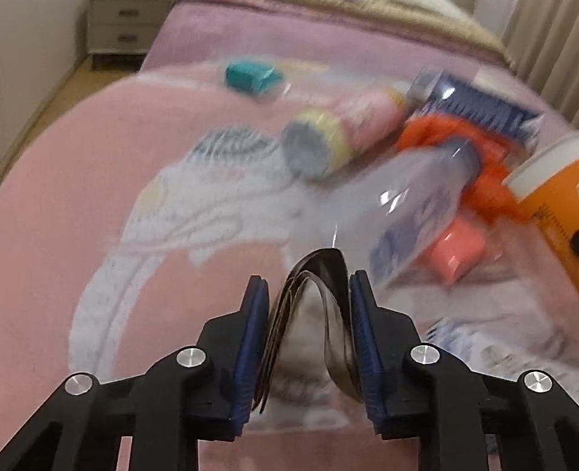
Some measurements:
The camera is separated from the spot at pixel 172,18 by 108.6 cm.
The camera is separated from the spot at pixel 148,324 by 19.4 cm.
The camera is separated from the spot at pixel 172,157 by 27.4 cm.
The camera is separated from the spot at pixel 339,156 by 26.9 cm.
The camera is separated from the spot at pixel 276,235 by 24.5 cm.
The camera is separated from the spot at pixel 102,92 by 32.3 cm.
